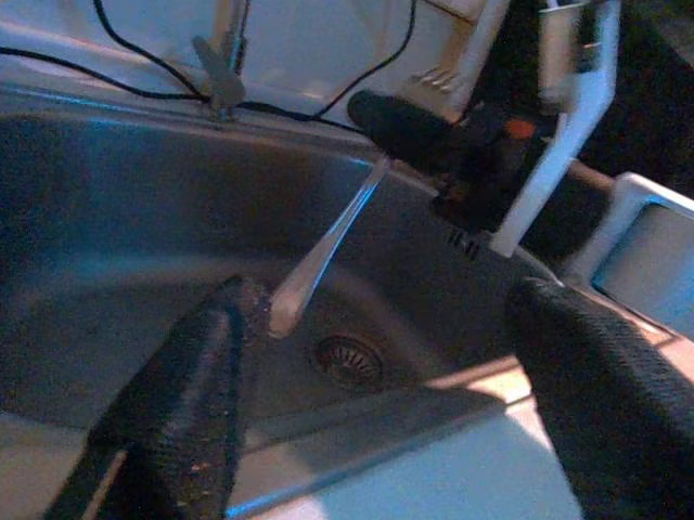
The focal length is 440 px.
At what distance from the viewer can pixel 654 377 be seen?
0.063 m

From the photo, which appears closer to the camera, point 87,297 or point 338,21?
point 87,297

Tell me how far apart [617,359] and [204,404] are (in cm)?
6.3

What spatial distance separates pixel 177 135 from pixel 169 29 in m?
0.116

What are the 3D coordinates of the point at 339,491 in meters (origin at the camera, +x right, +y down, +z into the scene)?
(-0.004, 0.080, 0.151)

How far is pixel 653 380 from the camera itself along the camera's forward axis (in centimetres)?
6.2

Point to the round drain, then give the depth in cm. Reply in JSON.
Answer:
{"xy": [347, 359], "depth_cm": 50.7}

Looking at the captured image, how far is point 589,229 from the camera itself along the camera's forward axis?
0.522 ft

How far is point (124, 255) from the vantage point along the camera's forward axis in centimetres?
45.0

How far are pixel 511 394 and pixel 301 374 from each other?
288 millimetres

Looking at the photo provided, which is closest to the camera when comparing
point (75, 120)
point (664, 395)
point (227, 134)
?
point (664, 395)

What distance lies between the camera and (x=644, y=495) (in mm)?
61

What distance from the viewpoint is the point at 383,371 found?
509mm

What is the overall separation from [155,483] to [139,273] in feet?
1.477

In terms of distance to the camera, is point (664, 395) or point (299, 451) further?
point (299, 451)

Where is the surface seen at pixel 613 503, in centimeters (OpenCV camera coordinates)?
(4.0, 3.7, 6.6)

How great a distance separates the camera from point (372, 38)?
1.884 ft

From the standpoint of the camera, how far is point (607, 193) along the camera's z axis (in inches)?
6.04
